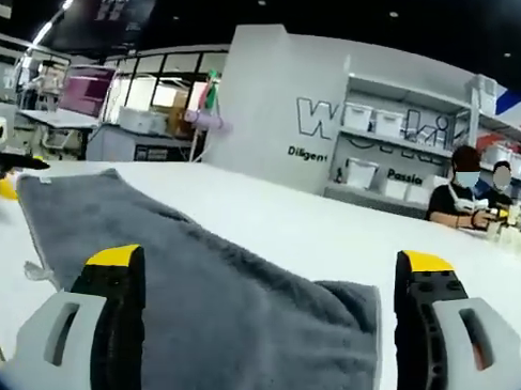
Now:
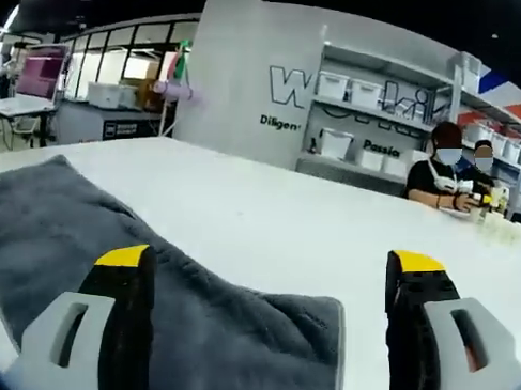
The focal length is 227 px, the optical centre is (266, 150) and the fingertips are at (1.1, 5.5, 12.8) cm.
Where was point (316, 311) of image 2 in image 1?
[358, 289]
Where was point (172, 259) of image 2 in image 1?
[238, 254]
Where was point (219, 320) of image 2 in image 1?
[280, 300]
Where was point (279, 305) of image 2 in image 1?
[329, 287]
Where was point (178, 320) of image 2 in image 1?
[245, 301]
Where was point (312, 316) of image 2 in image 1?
[355, 293]
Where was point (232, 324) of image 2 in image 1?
[291, 303]
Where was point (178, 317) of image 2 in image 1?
[245, 300]
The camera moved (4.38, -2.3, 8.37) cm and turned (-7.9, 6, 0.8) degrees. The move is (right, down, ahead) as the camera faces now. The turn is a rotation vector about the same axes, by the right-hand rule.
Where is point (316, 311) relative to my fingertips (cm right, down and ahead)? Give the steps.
In image 1: (358, 289)
Lens distortion: significant, but it mostly cancels in the depth
With the camera's turn undone = (358, 289) rotated by (7.9, -6, -0.8) degrees = (328, 244)
Disparity in y = 244 − 311 = -67 px
Pixels from centre = 244 − 150 = 94 px
Depth = (focal length × move down − pixels from centre × move ahead) ÷ disparity = (227 × (-2.3) − 94 × 8.37) ÷ (-67) = (-522.1 − 786.78) ÷ (-67) = -1308.88 ÷ (-67) = 19.5 cm
Right of the camera ≈ 5.4 cm
Down from the camera ≈ 17.4 cm
Offset = (right, down, depth) − fingertips = (5.4, 17.4, 19.5) − (1.1, 5.5, 12.8) = (4.3, 11.9, 6.7) cm
Between the fingers? no
